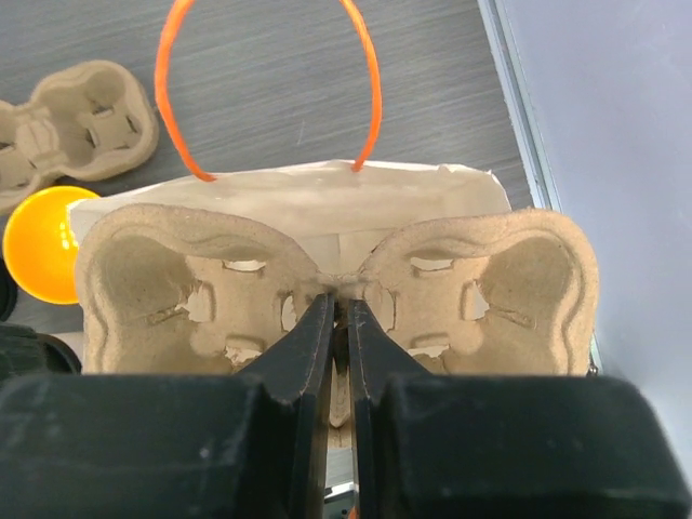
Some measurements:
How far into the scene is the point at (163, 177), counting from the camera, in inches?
18.0 inches.
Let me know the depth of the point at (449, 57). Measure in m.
0.482 meters.
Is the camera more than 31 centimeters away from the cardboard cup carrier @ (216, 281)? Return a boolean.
False
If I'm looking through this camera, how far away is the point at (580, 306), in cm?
16.2 centimeters.
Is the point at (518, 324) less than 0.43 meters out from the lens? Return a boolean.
True
